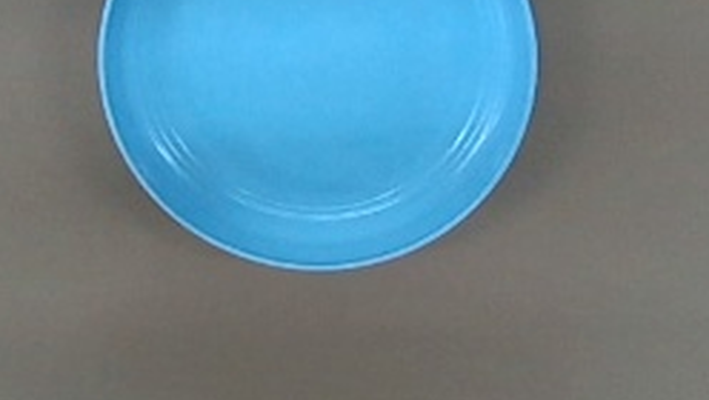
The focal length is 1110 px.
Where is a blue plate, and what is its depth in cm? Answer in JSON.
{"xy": [321, 58], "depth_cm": 52.0}
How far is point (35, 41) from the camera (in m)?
0.526
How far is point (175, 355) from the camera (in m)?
0.571
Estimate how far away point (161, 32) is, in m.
0.515
